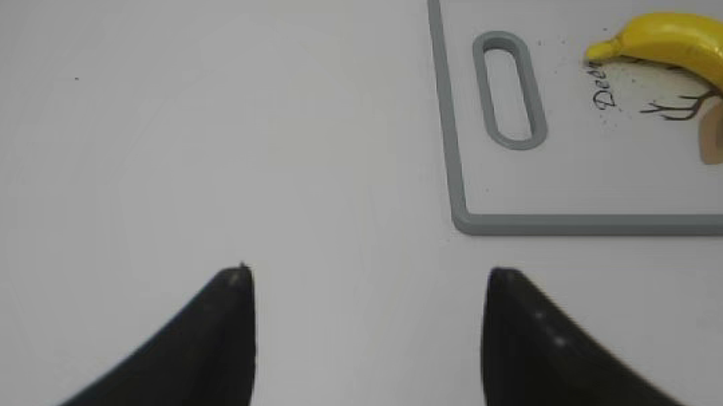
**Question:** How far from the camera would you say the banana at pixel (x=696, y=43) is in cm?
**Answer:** 44.2 cm

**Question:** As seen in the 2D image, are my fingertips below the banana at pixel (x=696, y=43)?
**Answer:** yes

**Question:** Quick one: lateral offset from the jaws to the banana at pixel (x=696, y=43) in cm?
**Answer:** right by 22.2 cm

